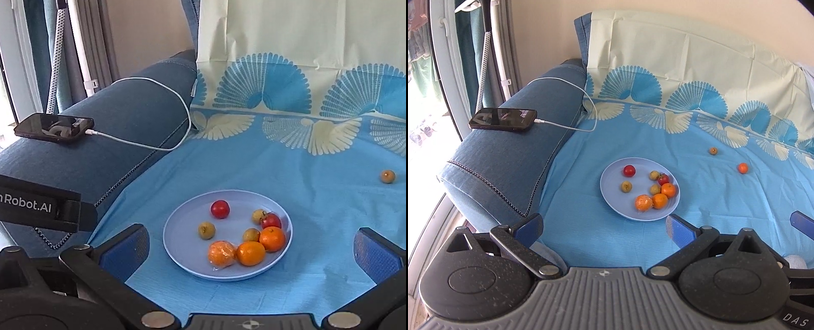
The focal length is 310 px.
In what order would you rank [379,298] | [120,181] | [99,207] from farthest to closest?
[120,181] > [99,207] > [379,298]

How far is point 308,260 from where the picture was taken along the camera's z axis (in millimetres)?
417

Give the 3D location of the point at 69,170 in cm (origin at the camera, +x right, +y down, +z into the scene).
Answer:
(-21.9, 1.1, 48.5)

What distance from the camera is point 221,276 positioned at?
41.3 centimetres

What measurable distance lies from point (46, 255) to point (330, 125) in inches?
25.93

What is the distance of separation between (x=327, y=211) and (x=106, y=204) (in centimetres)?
39.2

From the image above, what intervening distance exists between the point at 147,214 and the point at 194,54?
1.990 ft

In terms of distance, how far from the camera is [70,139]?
1.623 feet

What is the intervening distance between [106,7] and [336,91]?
0.928 metres

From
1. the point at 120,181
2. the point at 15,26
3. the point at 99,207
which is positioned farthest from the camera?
the point at 15,26

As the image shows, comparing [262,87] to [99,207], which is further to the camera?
[262,87]

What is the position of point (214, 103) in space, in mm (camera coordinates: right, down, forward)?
(30, -163, 837)

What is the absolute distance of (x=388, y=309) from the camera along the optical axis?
0.185 feet

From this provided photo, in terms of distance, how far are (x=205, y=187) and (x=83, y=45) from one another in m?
0.653

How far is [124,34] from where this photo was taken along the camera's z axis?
114.6 centimetres

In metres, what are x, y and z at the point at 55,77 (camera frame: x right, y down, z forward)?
(-0.455, -0.256, 0.863)

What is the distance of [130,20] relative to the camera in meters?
1.104

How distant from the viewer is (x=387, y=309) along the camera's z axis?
0.185 ft

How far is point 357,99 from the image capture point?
2.305ft

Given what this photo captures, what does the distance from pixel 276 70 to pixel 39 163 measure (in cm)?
59.4

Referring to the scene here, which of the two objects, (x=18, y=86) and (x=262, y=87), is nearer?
(x=262, y=87)

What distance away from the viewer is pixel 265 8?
72.4cm

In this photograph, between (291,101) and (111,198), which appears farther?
(291,101)
